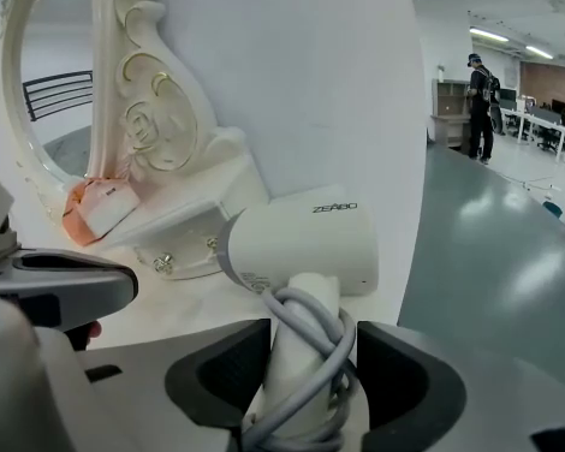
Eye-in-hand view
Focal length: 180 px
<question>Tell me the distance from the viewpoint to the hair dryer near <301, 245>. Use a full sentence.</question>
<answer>The distance between the lens and the hair dryer near <301, 245> is 105 millimetres.</answer>
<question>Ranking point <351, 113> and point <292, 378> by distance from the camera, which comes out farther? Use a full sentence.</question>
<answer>Depth comparison of point <351, 113> and point <292, 378>: the farther is point <351, 113>.</answer>
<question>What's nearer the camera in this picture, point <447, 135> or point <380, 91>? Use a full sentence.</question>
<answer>In the depth comparison of point <447, 135> and point <380, 91>, the closer one is point <380, 91>.</answer>
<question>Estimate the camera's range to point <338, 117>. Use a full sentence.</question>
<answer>From the lens, point <338, 117> is about 241 millimetres away.</answer>
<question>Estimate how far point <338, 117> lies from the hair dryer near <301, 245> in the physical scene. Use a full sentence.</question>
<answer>The straight-line distance between the hair dryer near <301, 245> and point <338, 117> is 232 millimetres.</answer>
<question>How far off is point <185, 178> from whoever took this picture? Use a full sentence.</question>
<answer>Point <185, 178> is at a depth of 281 millimetres.</answer>
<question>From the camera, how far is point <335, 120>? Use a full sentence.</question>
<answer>The camera sees point <335, 120> at a depth of 245 millimetres.</answer>
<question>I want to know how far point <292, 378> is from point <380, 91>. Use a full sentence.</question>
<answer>A straight line from point <292, 378> to point <380, 91> would be 334 millimetres long.</answer>
